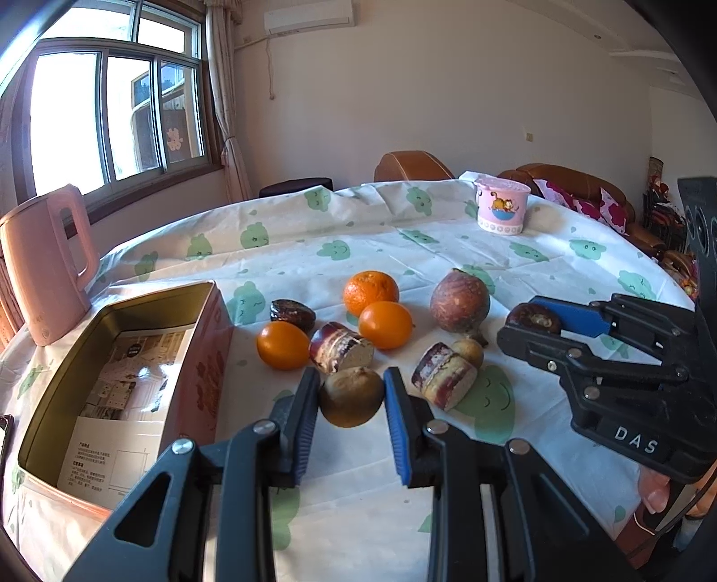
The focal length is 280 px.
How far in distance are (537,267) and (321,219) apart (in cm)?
32.2

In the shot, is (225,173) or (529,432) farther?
(225,173)

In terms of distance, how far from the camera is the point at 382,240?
14.73 inches

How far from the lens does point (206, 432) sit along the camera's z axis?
134mm

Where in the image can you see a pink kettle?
(45, 264)

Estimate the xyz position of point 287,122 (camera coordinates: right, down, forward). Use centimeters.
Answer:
(-57.3, -165.2, 201.8)

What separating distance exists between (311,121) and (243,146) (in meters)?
0.657

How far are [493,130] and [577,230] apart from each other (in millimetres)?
2454

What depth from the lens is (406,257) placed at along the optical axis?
0.322 metres

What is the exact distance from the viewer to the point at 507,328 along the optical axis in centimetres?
12.8

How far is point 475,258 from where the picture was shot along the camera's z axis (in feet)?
1.047

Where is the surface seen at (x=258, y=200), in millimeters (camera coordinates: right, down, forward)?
(-156, -178, 421)

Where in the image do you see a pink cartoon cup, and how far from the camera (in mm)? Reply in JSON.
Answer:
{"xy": [501, 204], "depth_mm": 371}

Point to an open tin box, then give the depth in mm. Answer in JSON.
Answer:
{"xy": [120, 384], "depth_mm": 170}

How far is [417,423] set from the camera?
0.081 m

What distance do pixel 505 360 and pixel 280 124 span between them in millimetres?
2609

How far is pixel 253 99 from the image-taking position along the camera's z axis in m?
1.861

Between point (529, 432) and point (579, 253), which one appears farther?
point (579, 253)

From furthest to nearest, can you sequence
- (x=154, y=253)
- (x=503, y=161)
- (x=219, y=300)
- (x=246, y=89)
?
(x=503, y=161) → (x=246, y=89) → (x=154, y=253) → (x=219, y=300)

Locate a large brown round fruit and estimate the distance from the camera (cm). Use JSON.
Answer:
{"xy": [459, 301], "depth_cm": 18.4}

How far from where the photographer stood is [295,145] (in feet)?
7.017

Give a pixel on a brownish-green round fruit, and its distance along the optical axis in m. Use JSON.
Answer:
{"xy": [352, 395], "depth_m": 0.104}
